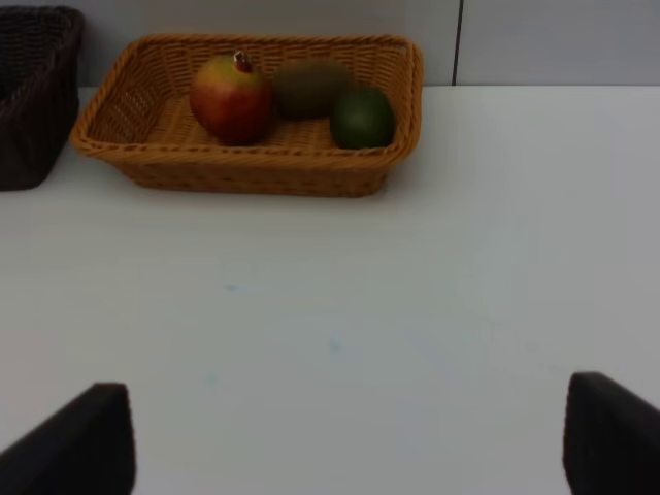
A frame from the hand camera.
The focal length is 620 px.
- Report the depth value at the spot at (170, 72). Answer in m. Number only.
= 0.656
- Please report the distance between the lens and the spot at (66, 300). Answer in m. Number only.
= 0.496
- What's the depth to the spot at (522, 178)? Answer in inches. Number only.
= 22.3
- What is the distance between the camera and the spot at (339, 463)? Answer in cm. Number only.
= 38.8
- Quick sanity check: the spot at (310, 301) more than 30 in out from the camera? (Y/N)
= N.
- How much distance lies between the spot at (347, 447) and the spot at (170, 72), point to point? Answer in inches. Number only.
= 17.4
